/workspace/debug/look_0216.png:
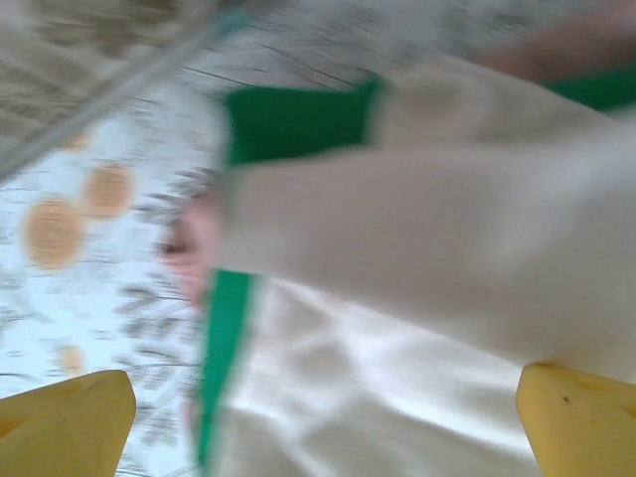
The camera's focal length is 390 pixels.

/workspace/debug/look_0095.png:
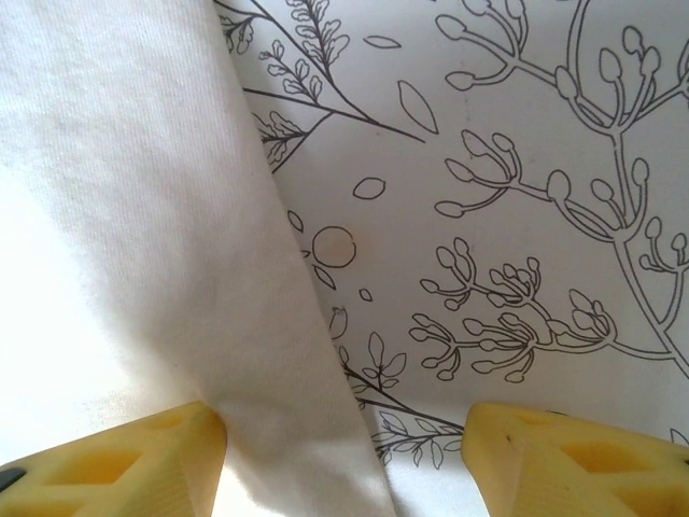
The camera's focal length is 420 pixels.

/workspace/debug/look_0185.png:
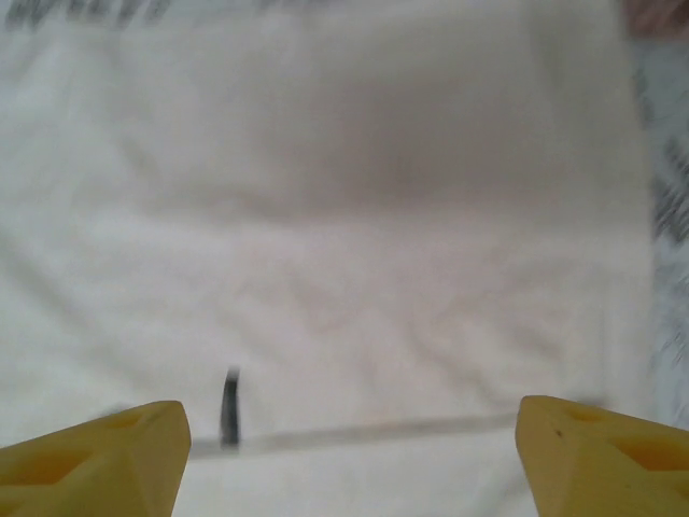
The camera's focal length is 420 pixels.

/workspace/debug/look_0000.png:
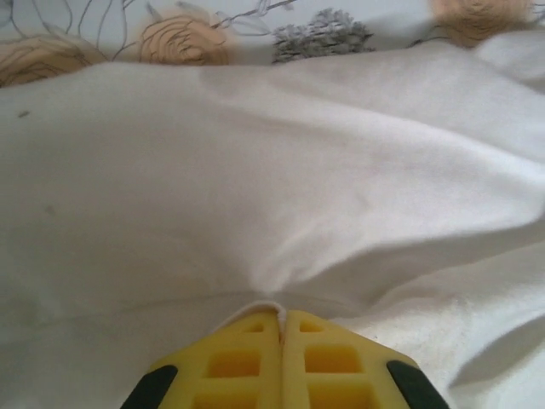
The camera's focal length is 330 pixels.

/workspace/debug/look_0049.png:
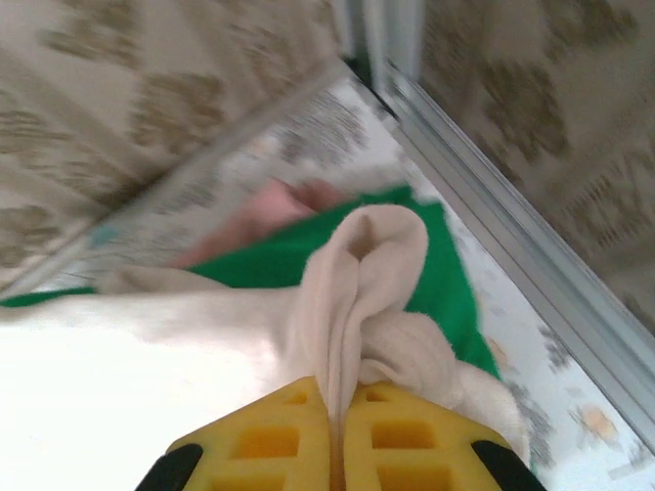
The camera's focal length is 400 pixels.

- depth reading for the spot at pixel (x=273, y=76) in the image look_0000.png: 103 millimeters.
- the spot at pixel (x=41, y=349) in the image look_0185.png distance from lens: 242 millimeters.
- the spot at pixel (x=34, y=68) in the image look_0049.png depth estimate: 188 millimeters.
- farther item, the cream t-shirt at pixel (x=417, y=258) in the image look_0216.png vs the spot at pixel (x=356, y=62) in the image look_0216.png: The spot at pixel (x=356, y=62) in the image look_0216.png.
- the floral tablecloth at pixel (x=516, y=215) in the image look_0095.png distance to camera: 79 millimeters.
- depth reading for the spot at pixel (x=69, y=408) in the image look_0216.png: 72 millimeters.
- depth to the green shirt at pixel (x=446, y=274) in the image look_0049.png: 177 millimeters.
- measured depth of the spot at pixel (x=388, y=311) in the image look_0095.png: 87 millimeters.
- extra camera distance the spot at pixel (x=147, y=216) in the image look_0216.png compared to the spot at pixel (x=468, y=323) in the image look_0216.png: 91 millimeters.
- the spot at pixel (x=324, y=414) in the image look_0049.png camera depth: 72 millimeters.
